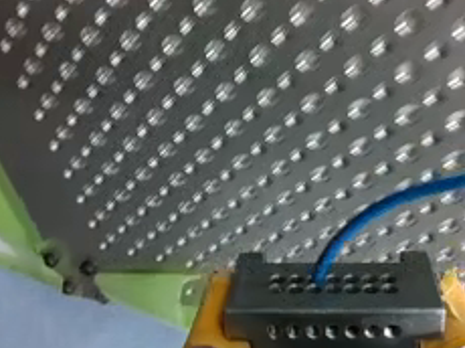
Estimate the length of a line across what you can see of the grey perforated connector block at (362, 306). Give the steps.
Actual span ≈ 4.1 cm
Opposite edges: (227, 306), (441, 306)
Span in pixels = 441 - 227 = 214 px
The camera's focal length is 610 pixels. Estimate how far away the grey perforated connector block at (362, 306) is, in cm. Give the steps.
Distance = focal length * actual span / span in pixels = 610 * 4.1 / 214 = 11.7 cm
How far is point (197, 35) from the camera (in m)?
0.251
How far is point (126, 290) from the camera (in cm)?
40.7
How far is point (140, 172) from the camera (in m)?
0.328
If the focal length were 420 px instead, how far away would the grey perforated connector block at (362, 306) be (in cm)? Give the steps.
Distance = focal length * actual span / span in pixels = 420 * 4.1 / 214 = 8.0 cm
